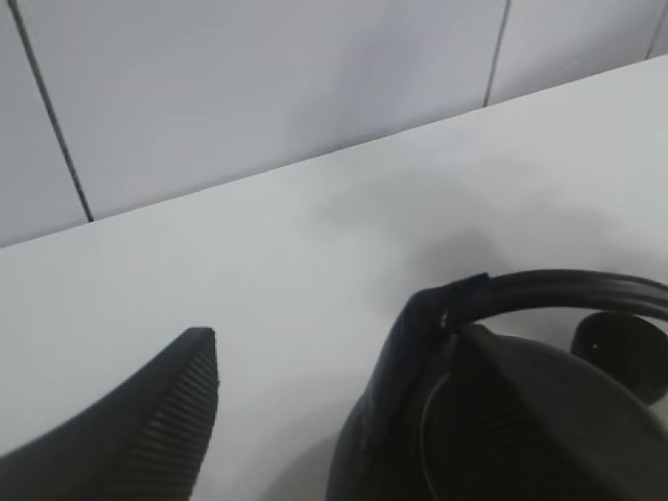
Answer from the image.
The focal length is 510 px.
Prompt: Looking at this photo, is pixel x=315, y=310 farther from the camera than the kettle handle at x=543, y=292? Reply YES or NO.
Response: YES

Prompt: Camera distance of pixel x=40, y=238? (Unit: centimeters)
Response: 41.0

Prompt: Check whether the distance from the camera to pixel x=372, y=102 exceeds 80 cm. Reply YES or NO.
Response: NO

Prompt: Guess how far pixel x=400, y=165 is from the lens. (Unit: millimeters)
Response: 476

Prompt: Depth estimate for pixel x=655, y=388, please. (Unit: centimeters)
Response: 26.9

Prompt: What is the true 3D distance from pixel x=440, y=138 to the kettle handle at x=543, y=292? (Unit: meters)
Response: 0.399

